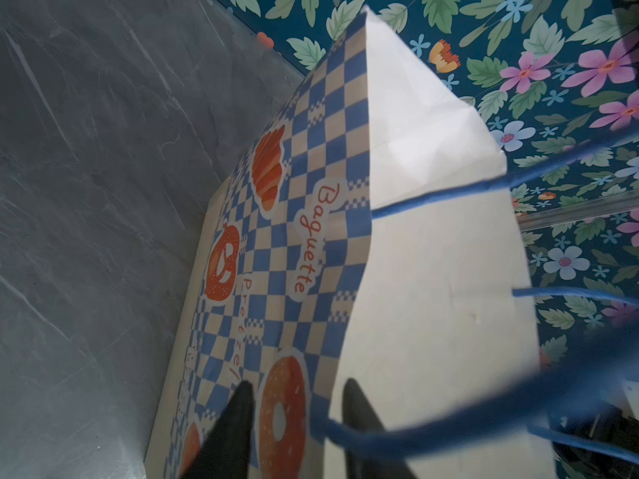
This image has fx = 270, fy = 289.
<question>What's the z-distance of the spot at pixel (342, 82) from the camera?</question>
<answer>approx. 0.131 m</answer>
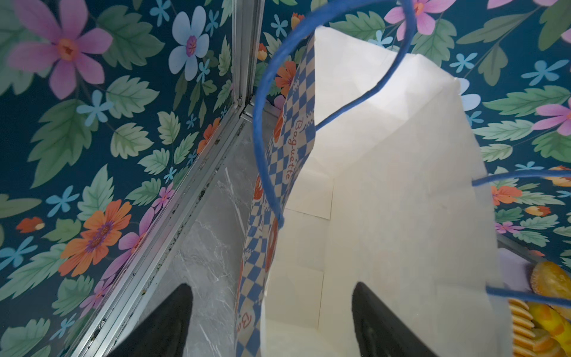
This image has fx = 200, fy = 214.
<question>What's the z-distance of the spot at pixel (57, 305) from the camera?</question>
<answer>approx. 0.258 m</answer>
